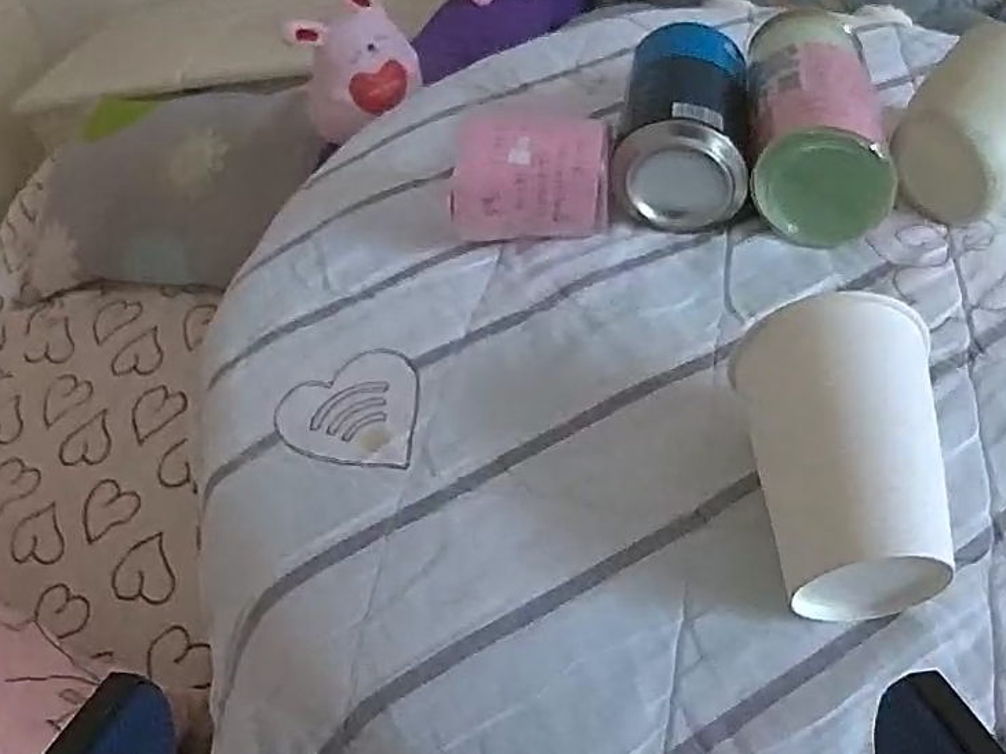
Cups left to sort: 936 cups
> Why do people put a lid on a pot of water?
A lid traps heat so the water boils faster.
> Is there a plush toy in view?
Yes, there is a plush toy near the top of the photo.
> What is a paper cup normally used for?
It is normally used for holding drinks.
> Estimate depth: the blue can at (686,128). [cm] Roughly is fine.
around 35 cm
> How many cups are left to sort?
There are 936 cups left to sort.
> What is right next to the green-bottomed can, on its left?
A dark can with a blue end
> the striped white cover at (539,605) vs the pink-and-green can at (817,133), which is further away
the pink-and-green can
